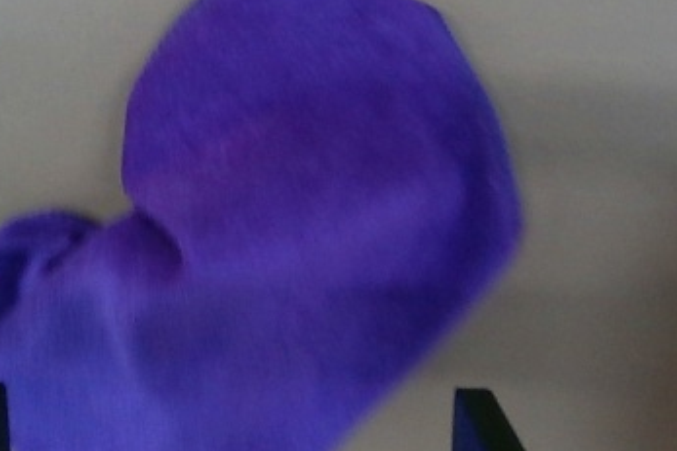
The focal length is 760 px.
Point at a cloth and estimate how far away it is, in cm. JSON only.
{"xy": [190, 350], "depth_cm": 24.4}
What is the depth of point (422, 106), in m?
0.257
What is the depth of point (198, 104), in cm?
25.6
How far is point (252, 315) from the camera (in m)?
0.245
